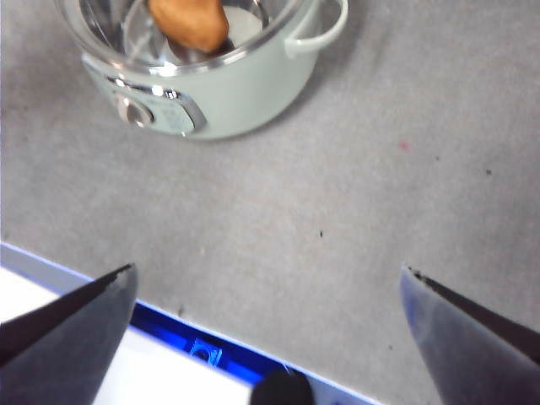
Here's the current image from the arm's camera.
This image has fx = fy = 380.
Q: distance gripper fingertips→the potato at (187, 24)? Tell me briefly.
A: 12.2in.
